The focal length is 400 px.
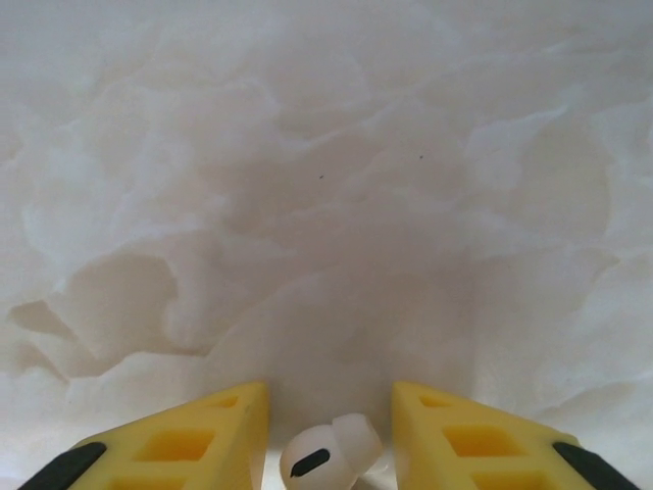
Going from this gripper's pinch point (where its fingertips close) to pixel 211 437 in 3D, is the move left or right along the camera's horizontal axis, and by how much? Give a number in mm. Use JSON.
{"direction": "left", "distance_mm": 20}

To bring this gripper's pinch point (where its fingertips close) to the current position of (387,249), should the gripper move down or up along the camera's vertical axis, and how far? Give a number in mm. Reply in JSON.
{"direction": "up", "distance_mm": 35}

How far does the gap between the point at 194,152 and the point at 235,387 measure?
0.168 ft

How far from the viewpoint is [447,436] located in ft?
0.23

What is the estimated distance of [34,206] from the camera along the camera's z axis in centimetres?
8.8

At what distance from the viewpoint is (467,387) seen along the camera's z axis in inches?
3.64

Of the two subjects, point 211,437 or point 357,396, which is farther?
point 357,396

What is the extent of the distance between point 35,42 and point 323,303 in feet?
0.27

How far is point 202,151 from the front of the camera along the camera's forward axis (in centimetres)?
8.6

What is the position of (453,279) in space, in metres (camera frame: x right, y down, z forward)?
(0.028, 0.007, 0.089)

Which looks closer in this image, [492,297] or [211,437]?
[211,437]

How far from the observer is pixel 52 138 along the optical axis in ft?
0.28

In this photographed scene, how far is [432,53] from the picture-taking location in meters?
0.08

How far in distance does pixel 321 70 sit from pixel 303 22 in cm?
1.0

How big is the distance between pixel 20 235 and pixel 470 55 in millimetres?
105

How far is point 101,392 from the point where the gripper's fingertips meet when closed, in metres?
0.05

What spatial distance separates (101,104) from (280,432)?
8.4 cm

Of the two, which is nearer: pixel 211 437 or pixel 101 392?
pixel 211 437

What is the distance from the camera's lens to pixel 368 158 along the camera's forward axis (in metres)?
0.09

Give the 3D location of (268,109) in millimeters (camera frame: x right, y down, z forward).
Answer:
(-12, -29, 84)

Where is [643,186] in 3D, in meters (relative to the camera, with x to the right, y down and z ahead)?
(0.068, -0.013, 0.085)

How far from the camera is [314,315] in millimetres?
91

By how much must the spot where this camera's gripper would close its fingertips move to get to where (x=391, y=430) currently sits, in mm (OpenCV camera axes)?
(15, 8, 2)

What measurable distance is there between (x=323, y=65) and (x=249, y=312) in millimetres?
55

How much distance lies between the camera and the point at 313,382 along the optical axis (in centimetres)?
9.3
